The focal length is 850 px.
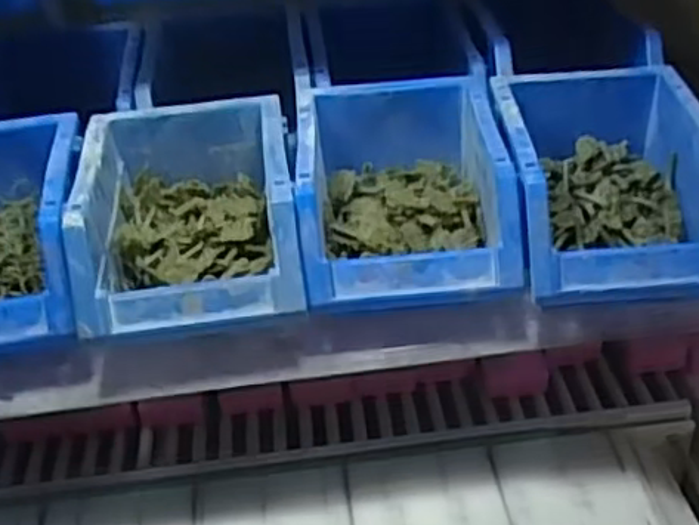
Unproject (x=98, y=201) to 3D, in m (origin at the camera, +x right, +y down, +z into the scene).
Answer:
(-0.142, -0.032, 0.508)

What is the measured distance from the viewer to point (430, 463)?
54.0cm

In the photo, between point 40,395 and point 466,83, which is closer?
point 40,395

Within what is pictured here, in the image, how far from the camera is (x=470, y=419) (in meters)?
0.583

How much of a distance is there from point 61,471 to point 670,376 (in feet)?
1.419

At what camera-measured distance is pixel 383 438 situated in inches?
22.61

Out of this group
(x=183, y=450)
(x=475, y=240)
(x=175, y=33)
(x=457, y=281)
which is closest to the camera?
(x=457, y=281)

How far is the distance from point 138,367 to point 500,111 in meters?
0.269

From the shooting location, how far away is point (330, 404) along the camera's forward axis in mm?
606

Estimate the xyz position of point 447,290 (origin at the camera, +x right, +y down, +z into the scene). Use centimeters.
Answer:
(5.5, 1.7, 47.6)

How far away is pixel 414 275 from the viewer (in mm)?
476

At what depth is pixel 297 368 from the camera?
1.581ft

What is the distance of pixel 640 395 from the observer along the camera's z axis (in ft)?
1.929

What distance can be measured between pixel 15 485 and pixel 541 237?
0.380 metres

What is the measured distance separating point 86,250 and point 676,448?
0.400 metres

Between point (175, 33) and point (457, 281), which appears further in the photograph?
point (175, 33)

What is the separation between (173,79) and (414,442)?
399mm

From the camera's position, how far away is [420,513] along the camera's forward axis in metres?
0.503

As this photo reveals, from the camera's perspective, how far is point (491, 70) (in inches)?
24.72

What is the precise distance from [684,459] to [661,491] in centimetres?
4.6

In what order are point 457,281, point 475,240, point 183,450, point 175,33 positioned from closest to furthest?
point 457,281 → point 475,240 → point 183,450 → point 175,33

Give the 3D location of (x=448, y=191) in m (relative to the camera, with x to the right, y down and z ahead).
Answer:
(0.064, -0.043, 0.554)
